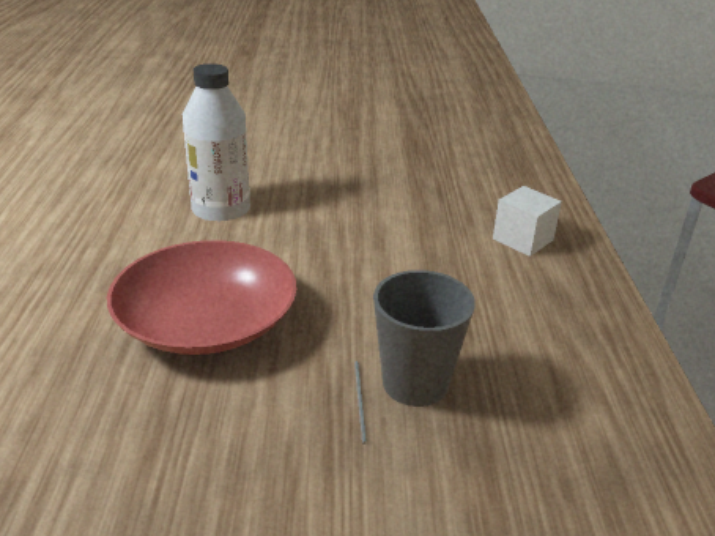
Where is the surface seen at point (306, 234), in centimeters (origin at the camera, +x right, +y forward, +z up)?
(-4.8, 69.9, 3.2)

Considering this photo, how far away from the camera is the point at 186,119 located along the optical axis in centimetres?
66.7

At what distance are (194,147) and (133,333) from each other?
0.218 meters

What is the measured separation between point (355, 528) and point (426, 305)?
0.545 feet

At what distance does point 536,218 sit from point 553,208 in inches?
1.14

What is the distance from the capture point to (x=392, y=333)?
475mm

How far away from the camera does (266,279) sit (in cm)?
60.7

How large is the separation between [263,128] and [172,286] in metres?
0.348

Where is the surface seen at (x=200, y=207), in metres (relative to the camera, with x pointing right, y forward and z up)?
(-0.148, 0.709, 0.058)

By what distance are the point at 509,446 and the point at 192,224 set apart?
0.375 meters

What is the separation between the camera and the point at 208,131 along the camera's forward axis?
0.662 metres

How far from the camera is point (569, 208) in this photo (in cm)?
76.0

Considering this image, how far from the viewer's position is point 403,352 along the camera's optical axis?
47.9 cm

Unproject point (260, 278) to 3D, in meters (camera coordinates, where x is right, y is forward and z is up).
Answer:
(-0.079, 0.611, -0.008)

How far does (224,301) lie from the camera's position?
60.0cm

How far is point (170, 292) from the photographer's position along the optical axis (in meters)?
0.604

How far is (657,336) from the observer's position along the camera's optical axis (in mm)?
585

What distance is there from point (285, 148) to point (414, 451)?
471 millimetres
